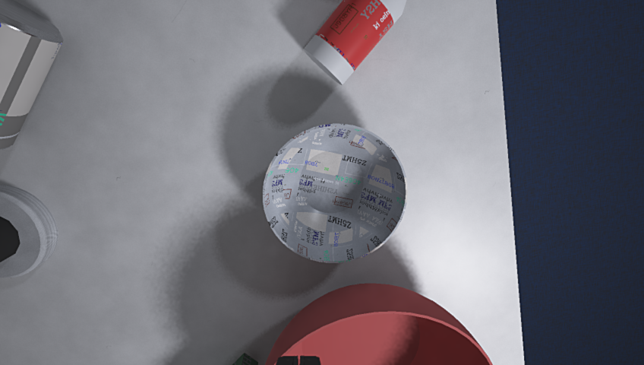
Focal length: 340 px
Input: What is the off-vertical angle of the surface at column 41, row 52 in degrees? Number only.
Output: 9
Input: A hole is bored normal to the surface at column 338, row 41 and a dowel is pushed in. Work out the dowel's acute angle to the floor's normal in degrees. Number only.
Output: 10
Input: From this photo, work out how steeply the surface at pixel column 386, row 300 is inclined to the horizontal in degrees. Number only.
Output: 86
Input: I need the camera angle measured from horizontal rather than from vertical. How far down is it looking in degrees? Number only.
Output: 75
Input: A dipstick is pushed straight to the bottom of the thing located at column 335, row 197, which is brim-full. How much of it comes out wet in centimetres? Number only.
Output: 4.7
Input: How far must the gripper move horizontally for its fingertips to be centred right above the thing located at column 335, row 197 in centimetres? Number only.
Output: 3.2
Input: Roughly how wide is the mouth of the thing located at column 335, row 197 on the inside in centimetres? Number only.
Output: 12.2
